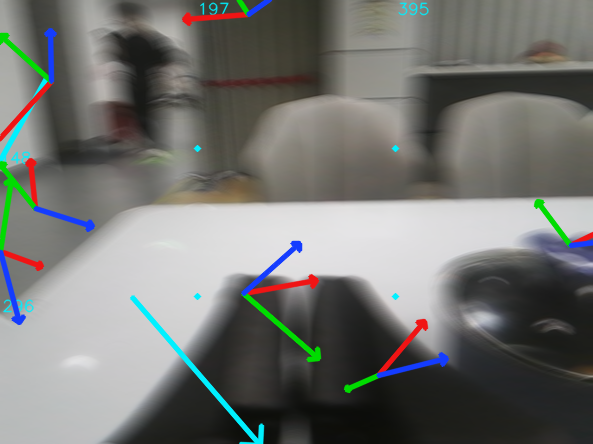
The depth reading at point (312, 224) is 784mm.
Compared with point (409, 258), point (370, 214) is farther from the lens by 184mm.
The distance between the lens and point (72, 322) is 495mm.
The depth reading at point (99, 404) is 382mm.
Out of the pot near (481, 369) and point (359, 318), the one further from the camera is the pot near (481, 369).
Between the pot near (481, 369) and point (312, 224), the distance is 494mm.
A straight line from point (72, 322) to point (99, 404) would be 143mm long.
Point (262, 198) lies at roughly 1267mm from the camera.
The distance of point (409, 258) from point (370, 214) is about 194mm.
